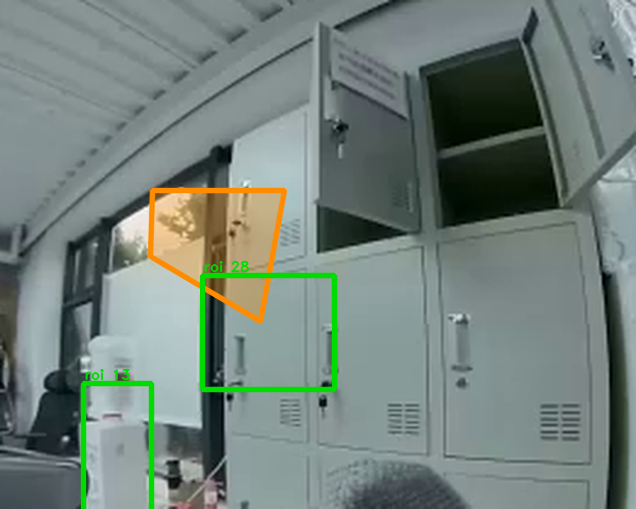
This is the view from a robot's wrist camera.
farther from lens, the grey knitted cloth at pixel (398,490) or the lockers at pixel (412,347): lockers
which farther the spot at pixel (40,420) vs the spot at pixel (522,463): spot at pixel (40,420)
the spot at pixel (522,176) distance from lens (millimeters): 836
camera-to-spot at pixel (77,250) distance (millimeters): 3909
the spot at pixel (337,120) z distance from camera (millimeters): 692
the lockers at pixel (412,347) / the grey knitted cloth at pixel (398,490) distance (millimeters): 633
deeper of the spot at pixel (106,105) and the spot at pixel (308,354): spot at pixel (106,105)
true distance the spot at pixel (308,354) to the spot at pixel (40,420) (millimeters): 2765
